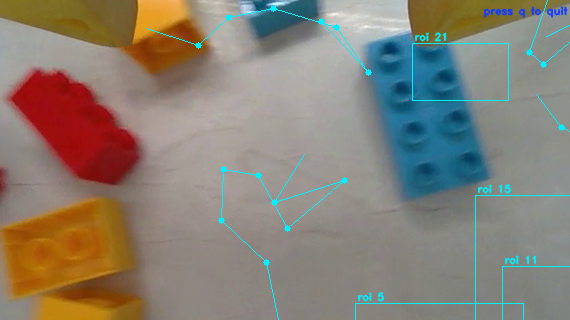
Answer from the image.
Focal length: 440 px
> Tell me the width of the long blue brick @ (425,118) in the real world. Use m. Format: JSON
{"estimate_m": 0.031}
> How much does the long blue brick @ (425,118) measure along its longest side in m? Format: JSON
{"estimate_m": 0.062}
